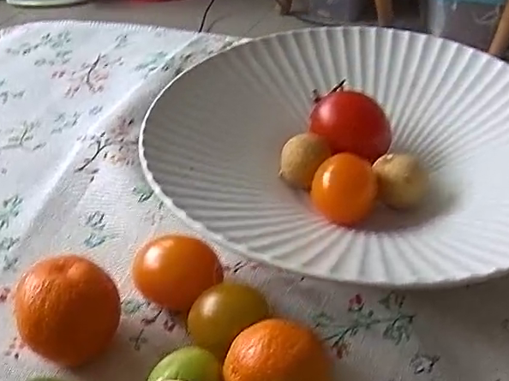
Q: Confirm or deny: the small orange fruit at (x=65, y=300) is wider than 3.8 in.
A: no
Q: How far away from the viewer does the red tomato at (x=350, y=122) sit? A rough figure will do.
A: roughly 12 in
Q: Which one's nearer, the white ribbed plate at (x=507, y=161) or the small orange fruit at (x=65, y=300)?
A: the small orange fruit
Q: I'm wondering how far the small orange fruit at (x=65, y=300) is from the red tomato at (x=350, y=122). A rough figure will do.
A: roughly 6 in
